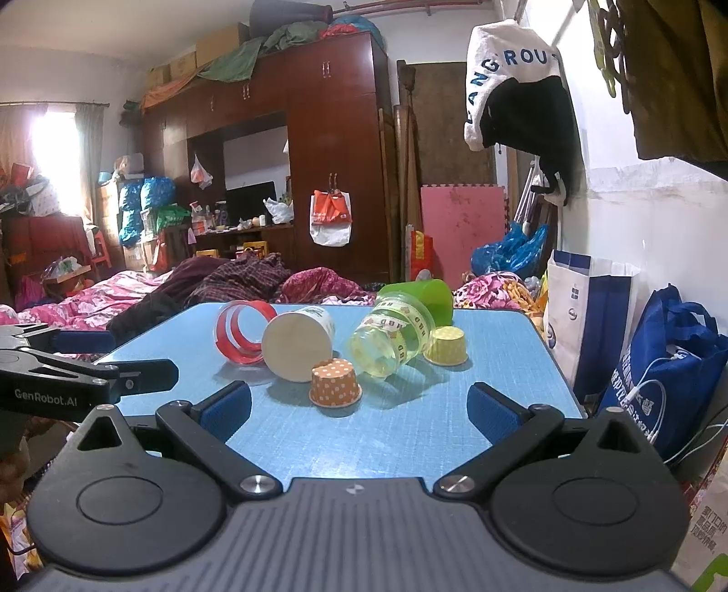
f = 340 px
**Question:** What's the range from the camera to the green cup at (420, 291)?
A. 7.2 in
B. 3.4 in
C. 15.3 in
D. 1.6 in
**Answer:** C

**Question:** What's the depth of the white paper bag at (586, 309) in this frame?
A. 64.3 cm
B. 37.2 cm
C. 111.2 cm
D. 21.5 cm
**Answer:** A

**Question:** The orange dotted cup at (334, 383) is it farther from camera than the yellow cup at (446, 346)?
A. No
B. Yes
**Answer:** A

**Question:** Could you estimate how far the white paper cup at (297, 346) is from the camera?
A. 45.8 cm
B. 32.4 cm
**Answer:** B

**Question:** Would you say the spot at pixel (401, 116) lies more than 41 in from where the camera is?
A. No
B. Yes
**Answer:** B

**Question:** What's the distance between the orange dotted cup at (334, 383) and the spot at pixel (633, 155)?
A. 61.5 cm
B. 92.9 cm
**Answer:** B

